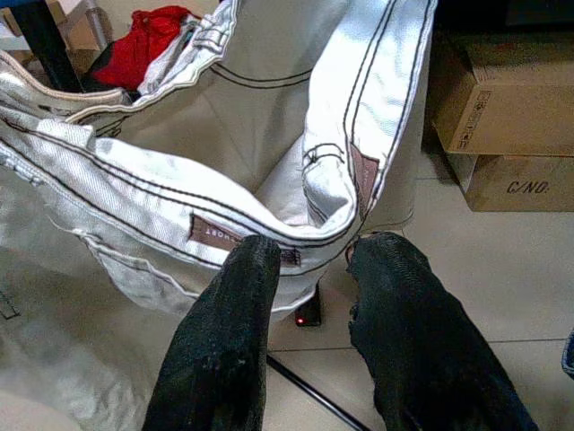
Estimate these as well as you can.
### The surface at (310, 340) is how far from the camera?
approximately 83.5 cm

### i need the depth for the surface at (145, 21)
approximately 116.1 cm

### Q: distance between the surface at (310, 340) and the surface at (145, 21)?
approximately 109.5 cm

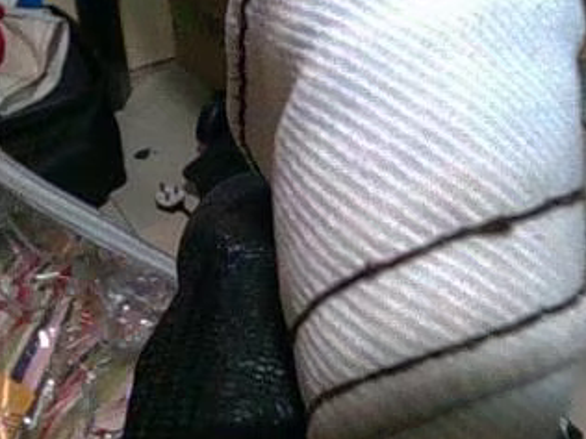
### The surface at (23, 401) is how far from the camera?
approximately 82.4 cm

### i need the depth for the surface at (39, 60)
approximately 110.9 cm

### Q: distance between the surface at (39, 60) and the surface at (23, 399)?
approximately 52.7 cm

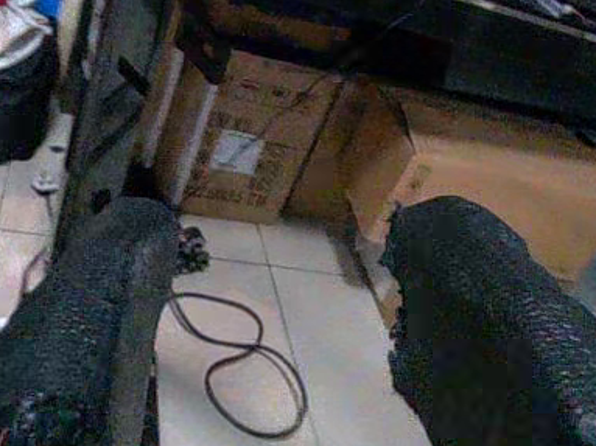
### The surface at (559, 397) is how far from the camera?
approximately 6.8 cm

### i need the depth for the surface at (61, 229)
approximately 95.1 cm

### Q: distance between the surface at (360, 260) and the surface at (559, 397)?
approximately 139.8 cm

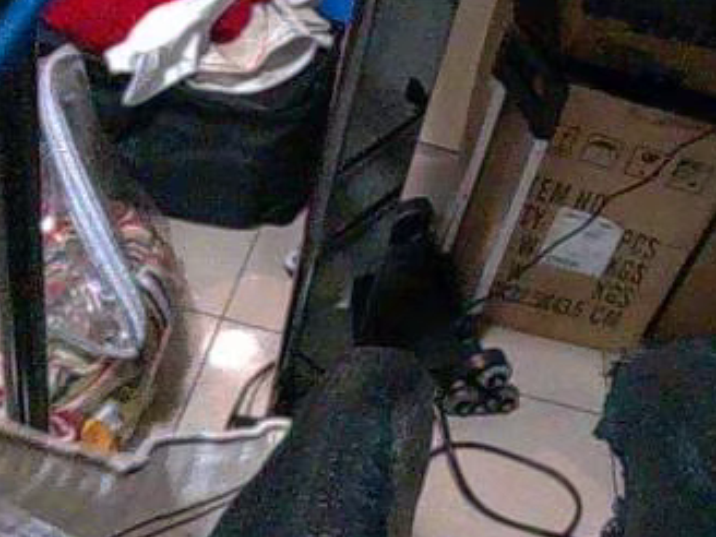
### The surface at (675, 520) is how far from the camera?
approximately 6.9 cm

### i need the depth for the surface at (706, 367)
approximately 8.2 cm

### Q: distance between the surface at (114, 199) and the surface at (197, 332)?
approximately 21.8 cm

